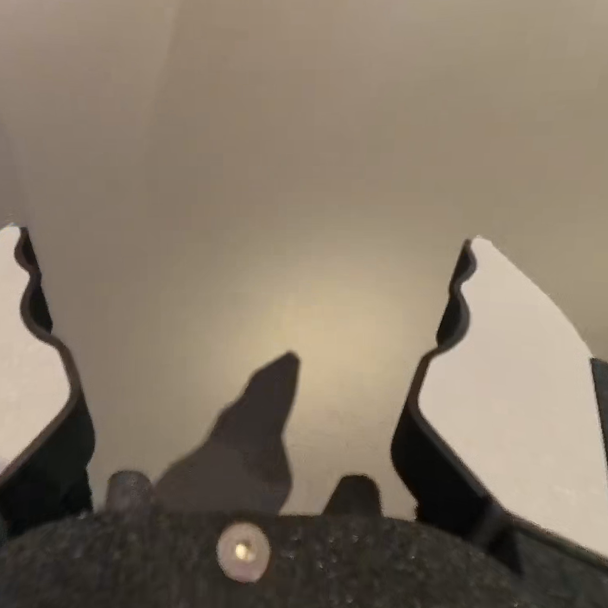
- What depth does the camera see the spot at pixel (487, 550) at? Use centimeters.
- It's about 7 centimeters away.
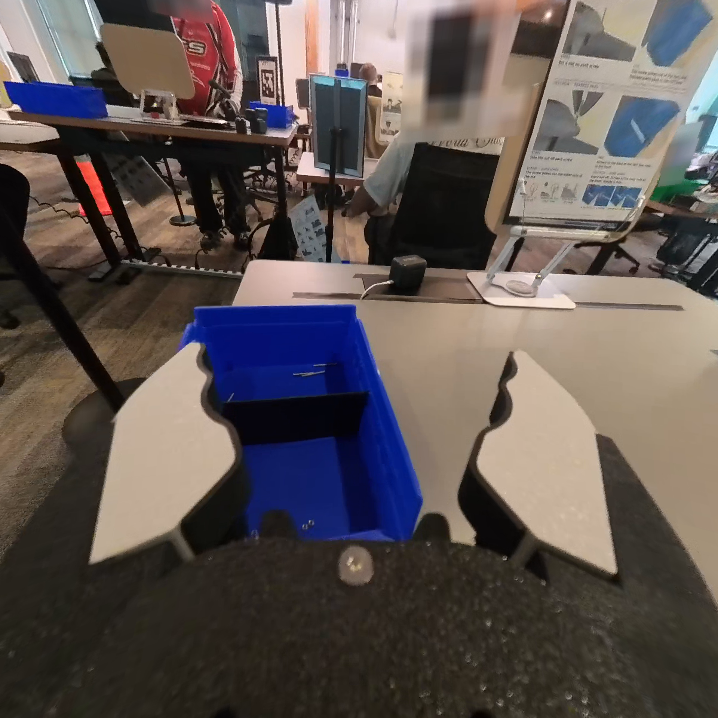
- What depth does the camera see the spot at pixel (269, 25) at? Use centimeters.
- It's about 471 centimeters away.
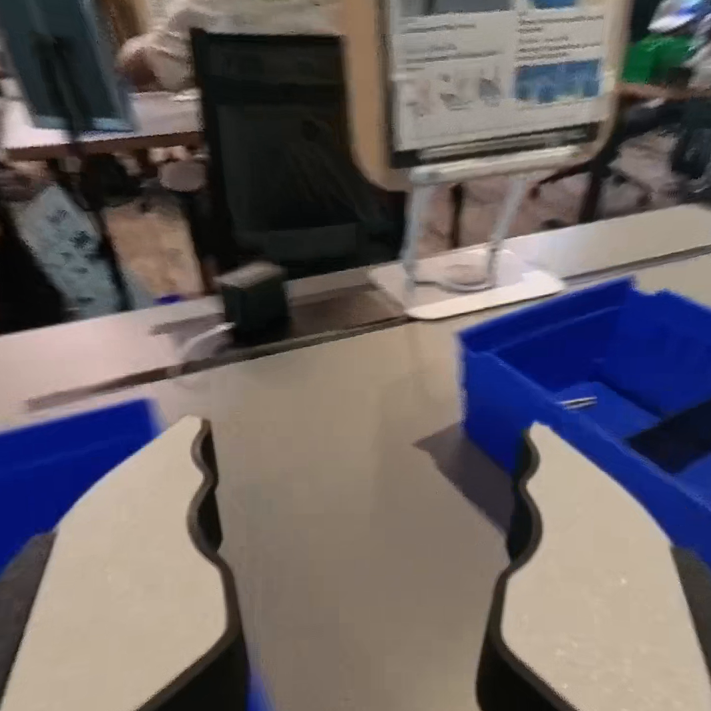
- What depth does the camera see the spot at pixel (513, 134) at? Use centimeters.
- It's about 65 centimeters away.
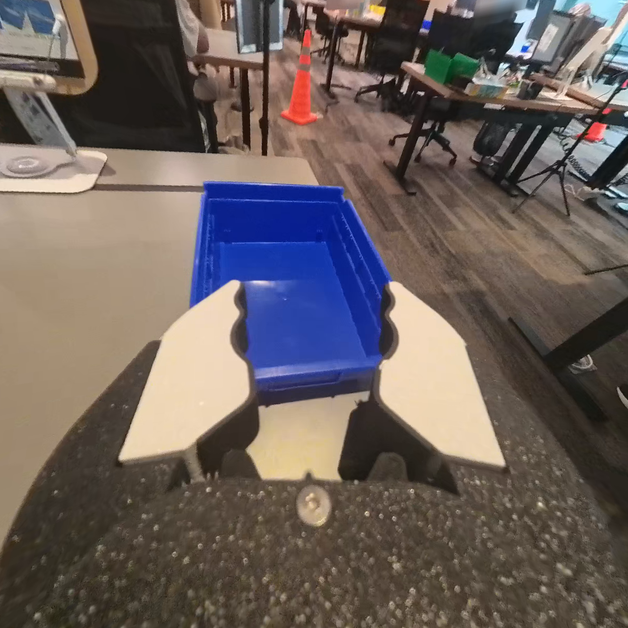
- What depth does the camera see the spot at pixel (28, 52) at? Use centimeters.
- It's about 40 centimeters away.
